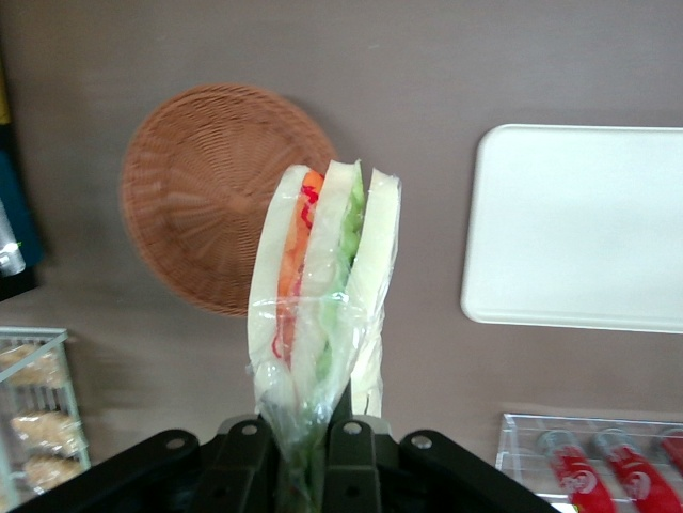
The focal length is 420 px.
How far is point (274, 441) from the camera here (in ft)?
0.396

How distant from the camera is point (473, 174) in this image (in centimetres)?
53.1

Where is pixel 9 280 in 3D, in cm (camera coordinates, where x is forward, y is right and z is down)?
(55.0, -44.8, 2.4)

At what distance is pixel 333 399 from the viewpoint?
122 mm

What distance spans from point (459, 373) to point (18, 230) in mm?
632

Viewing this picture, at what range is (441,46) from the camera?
49.1 centimetres

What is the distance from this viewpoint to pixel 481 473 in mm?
96

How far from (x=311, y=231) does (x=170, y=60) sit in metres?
0.495

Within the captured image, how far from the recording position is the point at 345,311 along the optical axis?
0.134 m

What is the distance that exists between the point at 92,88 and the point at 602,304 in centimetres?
74.5

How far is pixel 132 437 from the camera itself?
2.347 ft

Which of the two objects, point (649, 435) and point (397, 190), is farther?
point (649, 435)

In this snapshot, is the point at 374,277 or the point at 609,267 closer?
the point at 374,277

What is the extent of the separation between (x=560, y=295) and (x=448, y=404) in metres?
0.232

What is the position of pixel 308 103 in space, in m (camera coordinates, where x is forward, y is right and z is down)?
(0.524, -0.045, -0.201)

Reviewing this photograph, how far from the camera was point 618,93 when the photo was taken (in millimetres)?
488

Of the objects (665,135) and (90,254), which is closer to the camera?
(665,135)

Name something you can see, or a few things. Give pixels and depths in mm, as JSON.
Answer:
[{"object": "basket", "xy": [199, 192], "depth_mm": 560}, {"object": "sandwich", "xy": [327, 266], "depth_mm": 140}, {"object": "cream tray", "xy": [583, 223], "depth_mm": 534}]
